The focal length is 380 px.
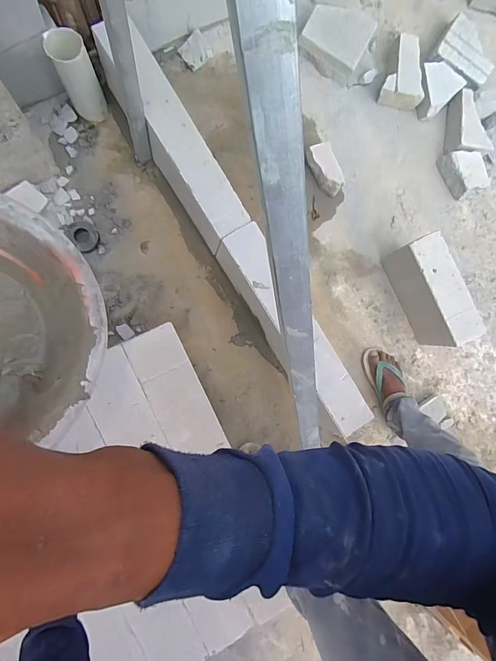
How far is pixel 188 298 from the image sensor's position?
1.113 metres

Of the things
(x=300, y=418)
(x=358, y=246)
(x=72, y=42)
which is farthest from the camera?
(x=358, y=246)

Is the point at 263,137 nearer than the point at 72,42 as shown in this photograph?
Yes

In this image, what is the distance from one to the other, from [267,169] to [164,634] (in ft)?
2.645

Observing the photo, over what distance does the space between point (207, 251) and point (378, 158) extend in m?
0.635

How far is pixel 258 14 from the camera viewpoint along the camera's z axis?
20.4 cm

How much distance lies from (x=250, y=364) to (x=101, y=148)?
0.748 metres

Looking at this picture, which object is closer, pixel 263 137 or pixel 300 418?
pixel 263 137

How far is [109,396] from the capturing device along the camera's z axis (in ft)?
2.232

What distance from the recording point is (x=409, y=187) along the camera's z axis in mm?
1232

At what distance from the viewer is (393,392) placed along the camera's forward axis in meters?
1.128

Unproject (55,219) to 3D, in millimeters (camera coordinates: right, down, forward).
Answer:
(-527, -304, 1034)

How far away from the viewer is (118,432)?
2.220ft

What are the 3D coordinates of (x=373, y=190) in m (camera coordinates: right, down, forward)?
(0.404, -0.449, 1.213)

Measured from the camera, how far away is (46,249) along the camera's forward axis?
1.147 feet

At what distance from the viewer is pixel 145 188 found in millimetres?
1093

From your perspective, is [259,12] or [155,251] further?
[155,251]

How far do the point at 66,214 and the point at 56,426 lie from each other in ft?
2.968

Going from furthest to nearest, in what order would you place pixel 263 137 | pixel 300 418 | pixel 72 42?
pixel 72 42
pixel 300 418
pixel 263 137

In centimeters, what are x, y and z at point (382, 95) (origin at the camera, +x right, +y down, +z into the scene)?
(42.6, -74.3, 119.5)

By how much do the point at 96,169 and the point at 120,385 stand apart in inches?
27.64

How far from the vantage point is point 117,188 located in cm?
107.9

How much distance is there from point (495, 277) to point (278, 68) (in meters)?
1.328
